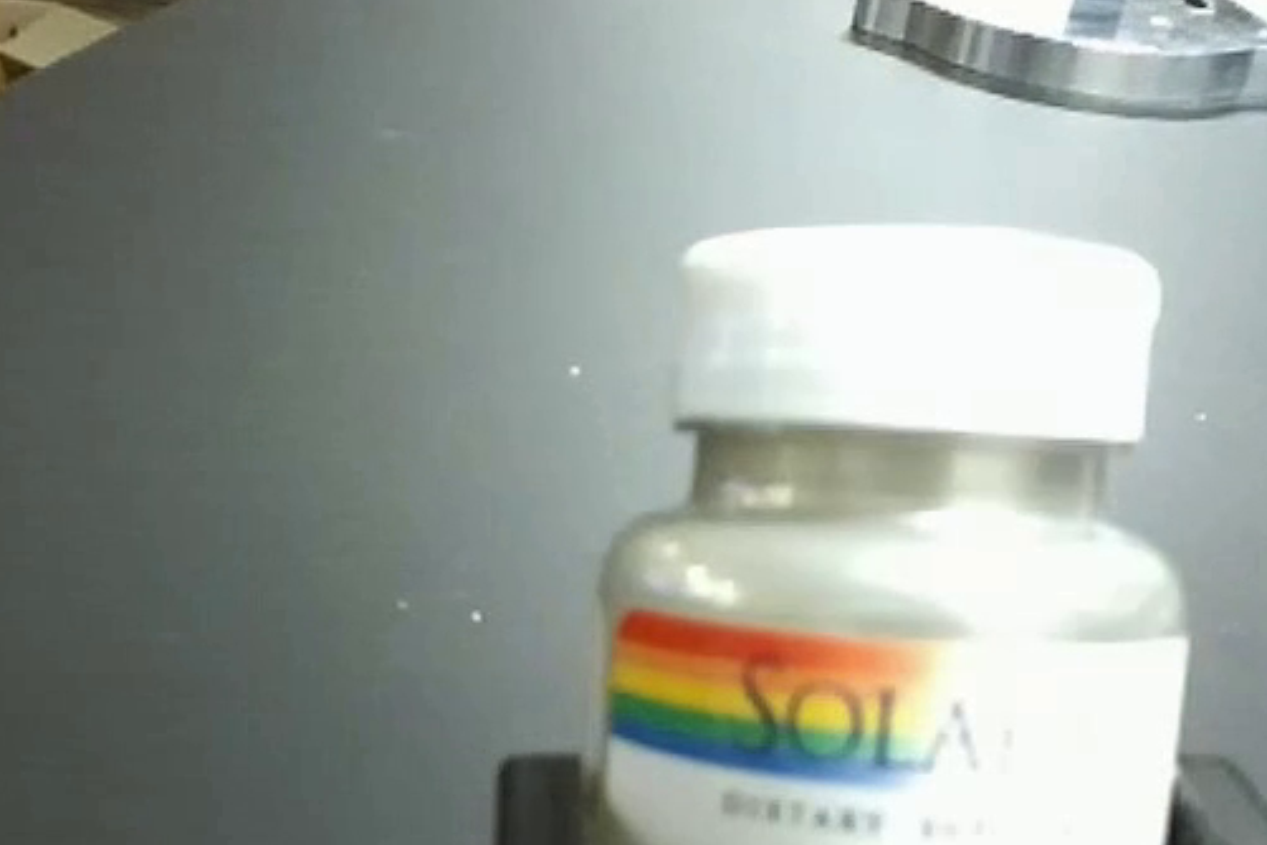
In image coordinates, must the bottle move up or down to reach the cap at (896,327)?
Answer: Up
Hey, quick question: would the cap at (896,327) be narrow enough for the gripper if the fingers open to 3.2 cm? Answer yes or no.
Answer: Yes
